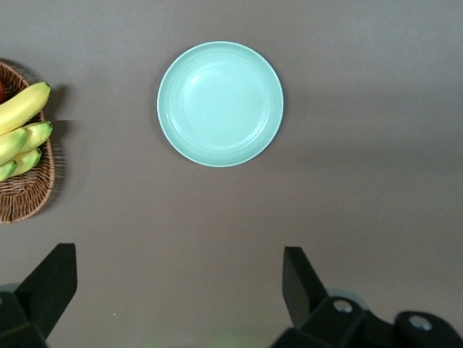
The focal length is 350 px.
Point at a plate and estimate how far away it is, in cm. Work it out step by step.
Location: (221, 103)
Opposite edges: (157, 104), (282, 104)
Apparent size = 282 − 157 = 125 px
Physical size ≈ 19.8 cm
Distance from the camera = focal length × physical size / apparent size = 350 × 19.8 / 125 = 55.4 cm
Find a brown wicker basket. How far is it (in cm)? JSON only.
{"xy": [13, 200], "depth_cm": 60.8}
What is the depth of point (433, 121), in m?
0.57
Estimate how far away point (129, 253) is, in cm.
63.4
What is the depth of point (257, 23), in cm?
55.2
